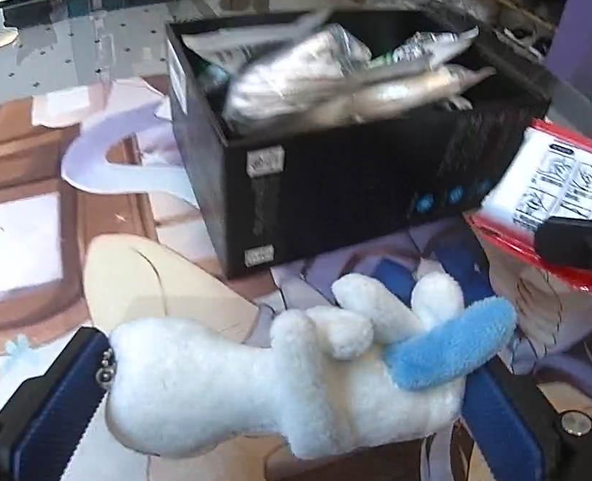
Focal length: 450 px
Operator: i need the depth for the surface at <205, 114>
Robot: 15.6 centimetres.
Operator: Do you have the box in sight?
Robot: Yes.
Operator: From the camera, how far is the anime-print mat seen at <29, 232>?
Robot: 19.9 centimetres.
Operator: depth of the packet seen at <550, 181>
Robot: 15.9 centimetres.
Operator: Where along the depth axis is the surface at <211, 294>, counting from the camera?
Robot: 19.0 centimetres.
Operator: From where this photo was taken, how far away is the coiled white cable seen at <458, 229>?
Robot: This photo doesn't show any coiled white cable.
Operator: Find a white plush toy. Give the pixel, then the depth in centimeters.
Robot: <281, 399>, 8.8 centimetres
